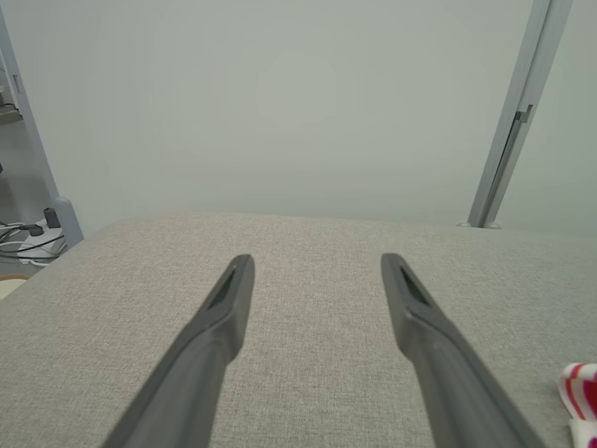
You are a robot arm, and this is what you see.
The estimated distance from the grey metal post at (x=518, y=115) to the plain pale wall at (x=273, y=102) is 49.5 cm.
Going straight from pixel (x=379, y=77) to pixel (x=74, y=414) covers 63.9 cm.
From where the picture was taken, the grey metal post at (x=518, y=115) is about 61.2 cm away.
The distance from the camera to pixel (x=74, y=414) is 19.2 cm.
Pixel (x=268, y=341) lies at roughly 23.4 cm from the camera.
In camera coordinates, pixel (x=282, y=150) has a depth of 68.8 cm.
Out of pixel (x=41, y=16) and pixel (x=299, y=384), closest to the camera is pixel (x=299, y=384).
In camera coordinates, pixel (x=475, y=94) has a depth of 59.5 cm.
